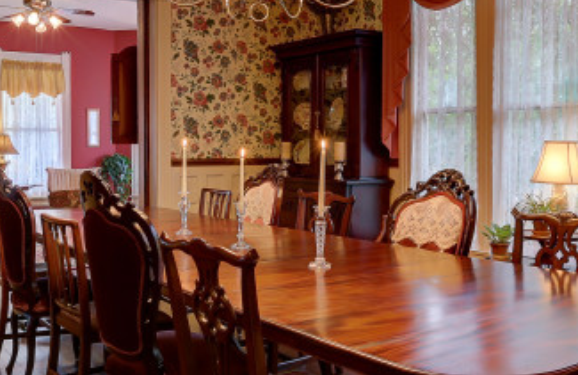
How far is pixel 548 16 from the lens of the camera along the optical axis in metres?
4.32

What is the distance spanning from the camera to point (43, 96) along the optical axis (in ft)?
33.1

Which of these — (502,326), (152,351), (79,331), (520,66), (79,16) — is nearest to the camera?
(502,326)

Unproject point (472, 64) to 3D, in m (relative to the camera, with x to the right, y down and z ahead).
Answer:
(1.19, -0.80, 4.83)

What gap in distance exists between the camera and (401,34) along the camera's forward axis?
203 inches

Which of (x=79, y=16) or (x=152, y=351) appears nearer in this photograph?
(x=152, y=351)

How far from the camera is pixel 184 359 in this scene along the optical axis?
1.98m

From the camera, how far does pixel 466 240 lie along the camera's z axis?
10.1 ft

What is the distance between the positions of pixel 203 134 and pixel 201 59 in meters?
0.60

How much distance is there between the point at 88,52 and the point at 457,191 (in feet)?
26.4

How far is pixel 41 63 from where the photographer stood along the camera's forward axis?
997cm

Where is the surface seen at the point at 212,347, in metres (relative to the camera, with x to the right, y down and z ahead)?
(-0.19, 0.41, 1.90)

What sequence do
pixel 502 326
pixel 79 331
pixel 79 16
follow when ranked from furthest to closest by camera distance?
pixel 79 16
pixel 79 331
pixel 502 326

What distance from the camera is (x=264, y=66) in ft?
20.7

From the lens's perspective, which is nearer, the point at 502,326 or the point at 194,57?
the point at 502,326

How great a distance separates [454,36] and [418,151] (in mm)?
826

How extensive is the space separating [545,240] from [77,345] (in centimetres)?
194

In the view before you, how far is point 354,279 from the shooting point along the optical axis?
2.34 meters

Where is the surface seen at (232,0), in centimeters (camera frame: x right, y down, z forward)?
(-46, -152, 605)

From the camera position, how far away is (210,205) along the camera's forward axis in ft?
15.2

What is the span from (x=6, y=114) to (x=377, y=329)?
29.9 feet

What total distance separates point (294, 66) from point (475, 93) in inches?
66.7
